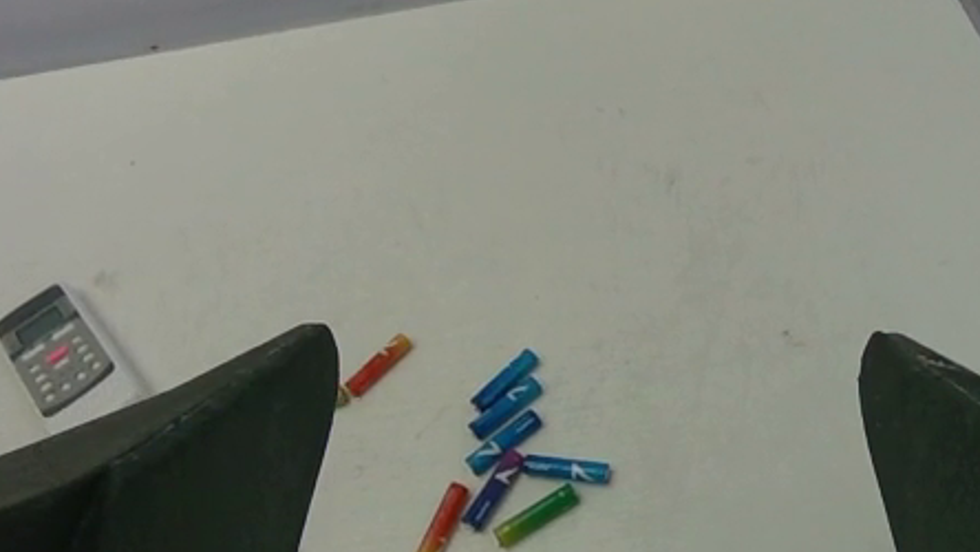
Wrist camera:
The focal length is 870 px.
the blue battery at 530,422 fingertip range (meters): 0.312
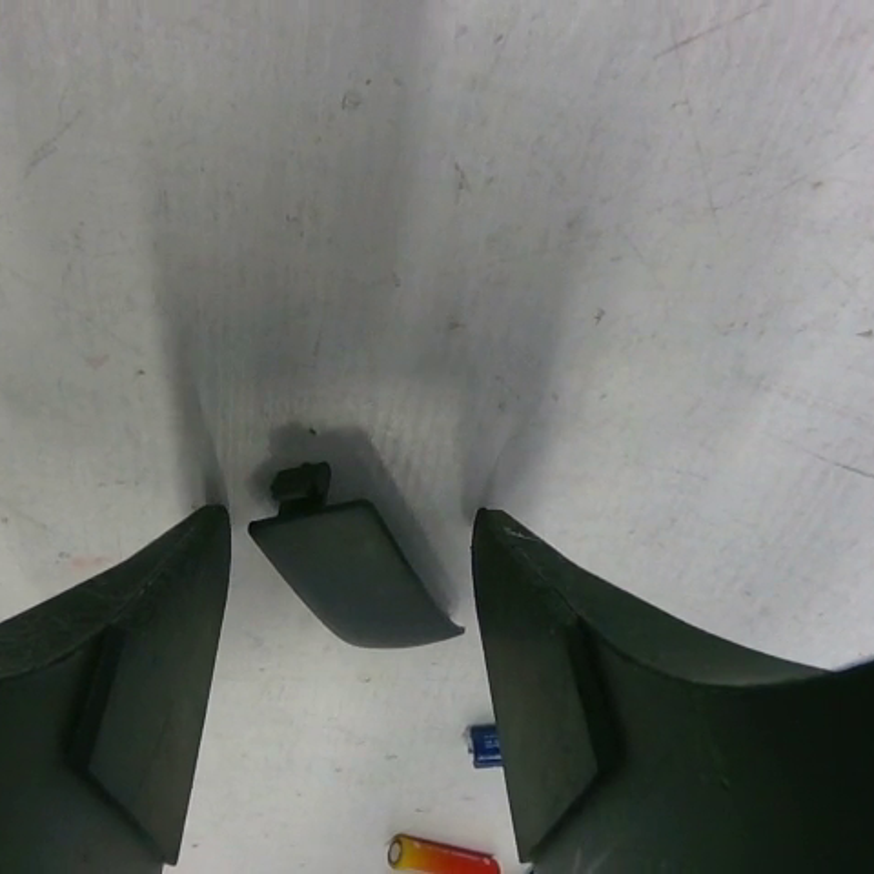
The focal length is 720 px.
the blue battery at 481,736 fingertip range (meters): 0.092
